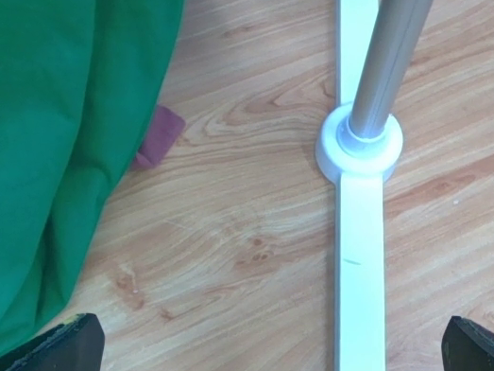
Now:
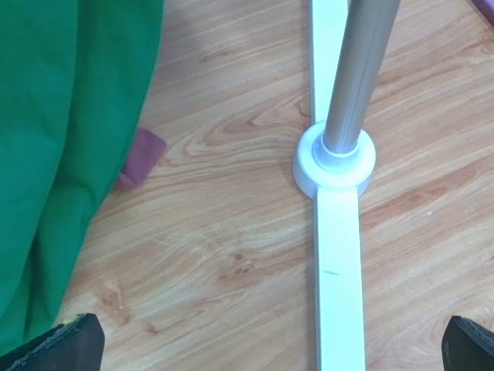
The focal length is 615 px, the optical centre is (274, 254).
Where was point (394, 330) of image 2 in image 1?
[415, 323]
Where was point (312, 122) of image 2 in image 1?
[337, 103]
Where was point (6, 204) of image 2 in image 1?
[19, 185]
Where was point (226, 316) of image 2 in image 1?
[242, 303]
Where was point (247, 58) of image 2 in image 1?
[271, 34]
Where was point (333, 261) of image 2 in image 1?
[355, 250]
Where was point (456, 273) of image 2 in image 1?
[482, 266]
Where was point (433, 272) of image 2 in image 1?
[457, 263]
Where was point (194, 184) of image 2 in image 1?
[212, 165]
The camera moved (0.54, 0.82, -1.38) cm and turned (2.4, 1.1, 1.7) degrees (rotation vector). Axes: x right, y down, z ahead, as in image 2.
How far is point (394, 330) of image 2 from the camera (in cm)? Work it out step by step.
Same point in image 1: (415, 323)
Lens distortion: small
Corrected for the turn = (415, 323) rotated by (-2.4, -1.1, -1.7) degrees = (406, 345)
Shift in y = 345 − 330 = 15 px
Pixels from centre = 345 − 254 = 91 px
Depth = (focal length × move down − pixels from centre × move ahead) ÷ shift = (615 × 0.82 − 91 × (-1.38)) ÷ 15 = (504.3 − (-125.58)) ÷ 15 = 629.88 ÷ 15 = 42.0 cm
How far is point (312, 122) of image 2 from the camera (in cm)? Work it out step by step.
Same point in image 1: (337, 103)
Lens distortion: small
Corrected for the turn = (337, 103) rotated by (-2.4, -1.1, -1.7) degrees = (320, 129)
Shift in x = 320 − 312 = 8 px, too small to triangulate
Estimated depth ≈ 47.7 cm
